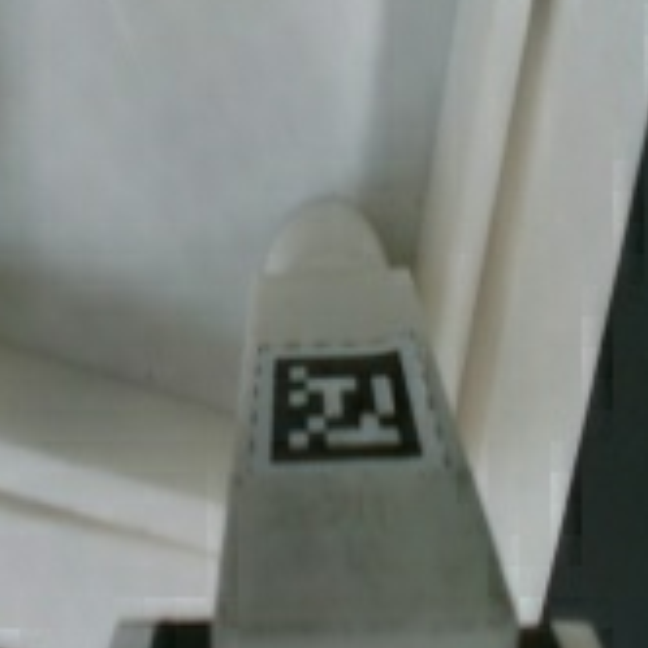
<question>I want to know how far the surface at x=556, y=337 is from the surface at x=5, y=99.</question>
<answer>121 millimetres.</answer>
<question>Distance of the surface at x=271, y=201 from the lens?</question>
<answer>143 millimetres.</answer>
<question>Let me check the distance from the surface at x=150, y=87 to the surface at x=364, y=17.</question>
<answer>48 millimetres.</answer>
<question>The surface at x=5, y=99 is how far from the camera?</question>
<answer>135 millimetres.</answer>
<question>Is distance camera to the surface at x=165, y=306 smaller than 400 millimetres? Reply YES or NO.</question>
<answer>YES.</answer>
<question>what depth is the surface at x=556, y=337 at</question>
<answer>126 millimetres.</answer>
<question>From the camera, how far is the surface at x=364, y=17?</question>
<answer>136 millimetres.</answer>
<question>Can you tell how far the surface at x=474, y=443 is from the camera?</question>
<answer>131 millimetres.</answer>
